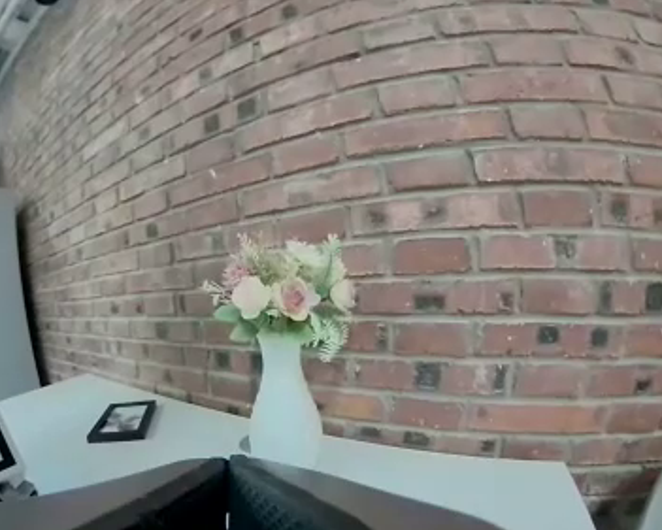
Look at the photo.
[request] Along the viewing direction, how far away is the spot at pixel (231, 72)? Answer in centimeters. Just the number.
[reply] 51.1
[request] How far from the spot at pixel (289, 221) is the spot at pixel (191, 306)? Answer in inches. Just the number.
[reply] 10.9
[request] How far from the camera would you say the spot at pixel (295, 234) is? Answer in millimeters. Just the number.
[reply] 487
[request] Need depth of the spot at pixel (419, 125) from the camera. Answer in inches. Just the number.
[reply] 17.3
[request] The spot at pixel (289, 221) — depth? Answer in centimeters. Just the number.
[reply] 49.0
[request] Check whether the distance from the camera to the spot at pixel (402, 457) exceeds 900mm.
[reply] No.
